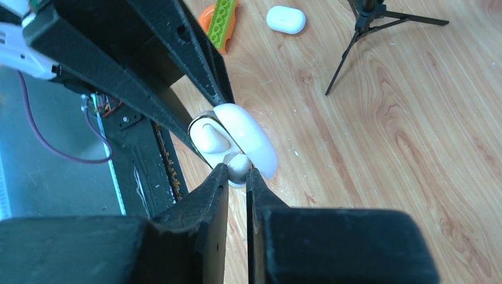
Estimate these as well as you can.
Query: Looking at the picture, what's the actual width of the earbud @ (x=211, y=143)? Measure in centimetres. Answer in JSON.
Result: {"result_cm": 1.8}
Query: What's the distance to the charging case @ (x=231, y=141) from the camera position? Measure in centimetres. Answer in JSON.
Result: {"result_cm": 15.0}
